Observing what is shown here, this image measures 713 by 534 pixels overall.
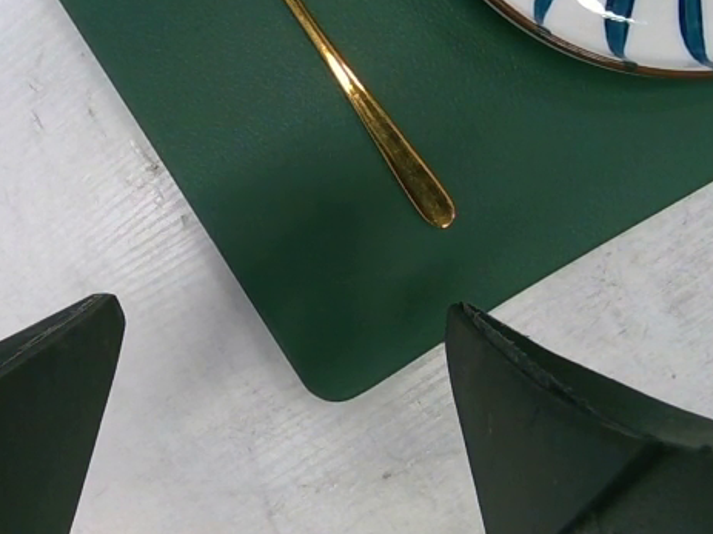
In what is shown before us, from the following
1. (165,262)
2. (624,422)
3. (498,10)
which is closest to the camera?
(624,422)

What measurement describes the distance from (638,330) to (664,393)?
0.088 feet

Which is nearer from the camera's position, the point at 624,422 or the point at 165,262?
the point at 624,422

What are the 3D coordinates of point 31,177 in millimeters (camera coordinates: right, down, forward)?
(-118, -32, 208)

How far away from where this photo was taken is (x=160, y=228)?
0.704ft

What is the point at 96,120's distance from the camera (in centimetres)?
20.7

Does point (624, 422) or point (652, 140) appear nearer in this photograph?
point (624, 422)

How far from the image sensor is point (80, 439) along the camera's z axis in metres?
0.122

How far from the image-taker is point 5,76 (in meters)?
0.202

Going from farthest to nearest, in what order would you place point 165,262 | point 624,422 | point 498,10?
point 165,262 > point 498,10 > point 624,422

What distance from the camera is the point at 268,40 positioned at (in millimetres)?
204

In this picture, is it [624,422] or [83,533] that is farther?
[83,533]

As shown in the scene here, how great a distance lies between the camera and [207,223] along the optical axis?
8.37 inches

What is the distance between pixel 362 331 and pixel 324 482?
2.46 inches

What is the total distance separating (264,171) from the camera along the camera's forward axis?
21.1cm

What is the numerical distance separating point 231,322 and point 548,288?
11.7cm

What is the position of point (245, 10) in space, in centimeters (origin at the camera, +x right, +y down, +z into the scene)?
(-3.8, -8.8, 20.2)

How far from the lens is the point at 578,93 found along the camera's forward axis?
215mm

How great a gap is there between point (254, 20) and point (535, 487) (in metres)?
0.171

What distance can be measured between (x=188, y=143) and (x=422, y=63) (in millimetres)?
86

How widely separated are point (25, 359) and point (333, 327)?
13.3 centimetres

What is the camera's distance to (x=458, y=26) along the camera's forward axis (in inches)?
8.20

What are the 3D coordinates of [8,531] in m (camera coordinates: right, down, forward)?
(-0.056, 0.043, 0.093)
